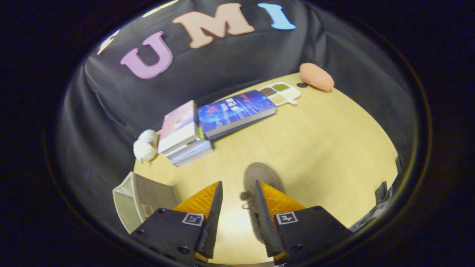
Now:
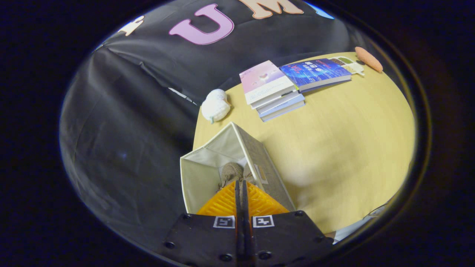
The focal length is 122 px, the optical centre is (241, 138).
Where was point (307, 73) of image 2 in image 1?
[219, 116]
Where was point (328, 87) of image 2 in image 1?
[243, 128]
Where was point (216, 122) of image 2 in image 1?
[147, 162]
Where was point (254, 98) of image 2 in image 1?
[164, 146]
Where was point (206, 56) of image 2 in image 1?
[146, 93]
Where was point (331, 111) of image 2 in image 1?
[238, 157]
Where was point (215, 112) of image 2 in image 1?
[143, 154]
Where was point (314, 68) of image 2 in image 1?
[231, 107]
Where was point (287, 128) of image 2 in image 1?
[194, 174]
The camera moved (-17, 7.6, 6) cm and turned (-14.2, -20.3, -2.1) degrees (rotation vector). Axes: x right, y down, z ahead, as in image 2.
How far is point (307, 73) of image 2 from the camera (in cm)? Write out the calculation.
Match in image 1: (219, 116)
Lens distortion: too large to triangulate
Depth ≈ 33.8 cm
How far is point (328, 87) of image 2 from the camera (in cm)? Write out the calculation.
Match in image 1: (243, 128)
Lens distortion: too large to triangulate
Depth ≈ 33.8 cm
